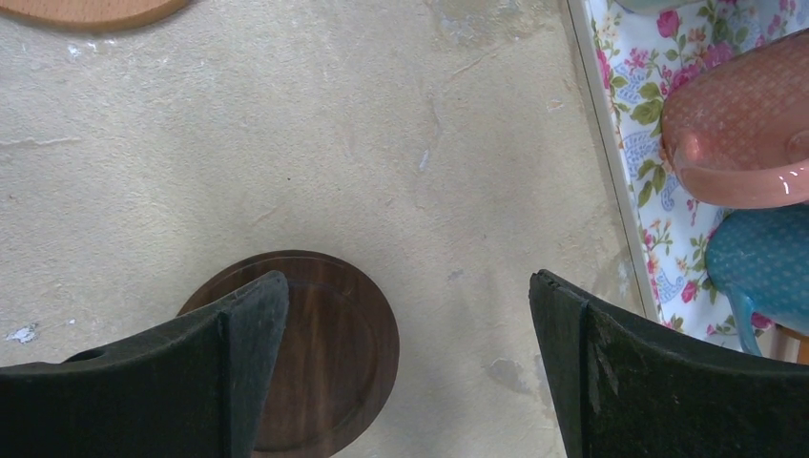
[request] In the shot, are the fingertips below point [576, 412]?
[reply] No.
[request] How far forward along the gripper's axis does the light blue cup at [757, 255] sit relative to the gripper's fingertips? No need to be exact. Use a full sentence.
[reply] Along the tool axis, the light blue cup at [757, 255] sits beyond the tool tip by 5 centimeters.
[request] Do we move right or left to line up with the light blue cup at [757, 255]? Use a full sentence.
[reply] With the gripper as reference, the light blue cup at [757, 255] sits to the right.
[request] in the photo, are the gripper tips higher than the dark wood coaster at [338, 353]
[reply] Yes.
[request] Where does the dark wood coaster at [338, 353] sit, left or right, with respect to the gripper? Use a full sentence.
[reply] Aligning the TCP with the dark wood coaster at [338, 353] requires a shift to the left.
